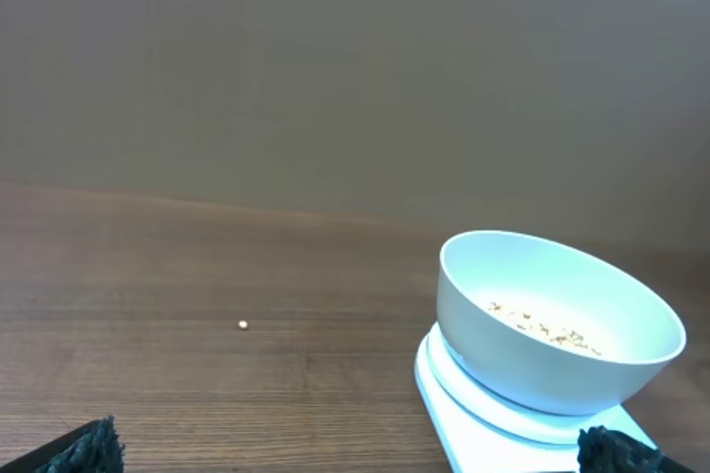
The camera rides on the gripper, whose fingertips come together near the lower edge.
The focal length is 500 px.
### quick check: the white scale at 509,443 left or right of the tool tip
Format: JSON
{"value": "right"}

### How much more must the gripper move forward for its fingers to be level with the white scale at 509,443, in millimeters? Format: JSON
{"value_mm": 164}

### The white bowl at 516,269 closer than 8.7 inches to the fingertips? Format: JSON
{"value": false}

